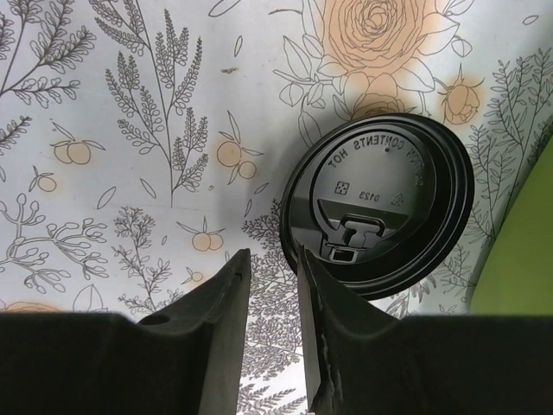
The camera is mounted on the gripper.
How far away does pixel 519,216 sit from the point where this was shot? That's 174 mm.
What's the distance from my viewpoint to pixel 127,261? Maybe 167 mm.
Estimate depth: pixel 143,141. Close to 138 mm.
